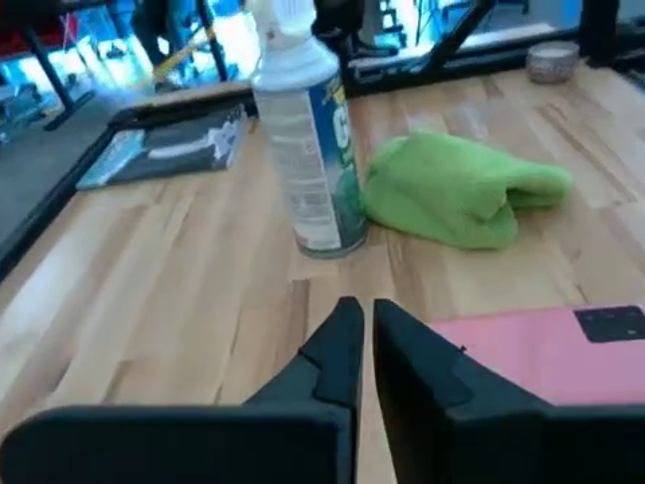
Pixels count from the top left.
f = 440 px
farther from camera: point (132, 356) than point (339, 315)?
yes

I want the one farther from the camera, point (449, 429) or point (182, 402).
point (182, 402)

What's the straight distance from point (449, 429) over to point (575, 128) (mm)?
~515 millimetres

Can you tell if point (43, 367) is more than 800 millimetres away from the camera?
no

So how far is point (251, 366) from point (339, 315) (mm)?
~243 millimetres

